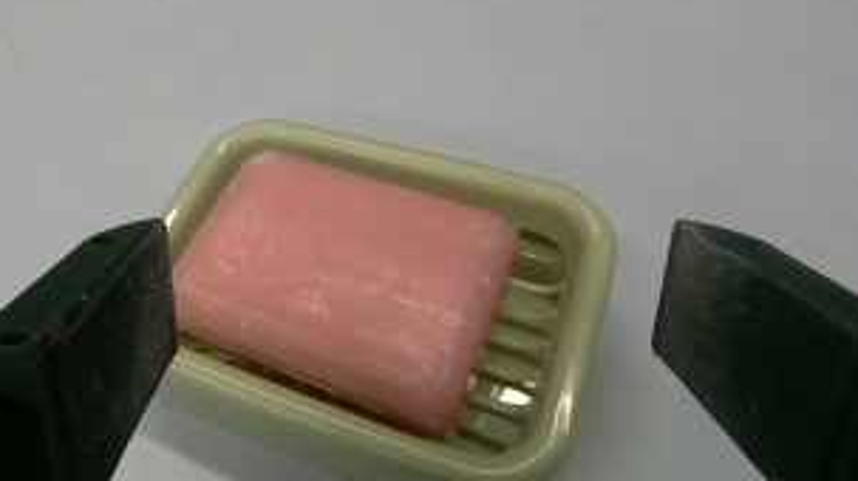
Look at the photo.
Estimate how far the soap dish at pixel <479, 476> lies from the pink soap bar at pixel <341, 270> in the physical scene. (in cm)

around 5 cm

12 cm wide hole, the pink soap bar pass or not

yes

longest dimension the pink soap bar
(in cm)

around 8 cm

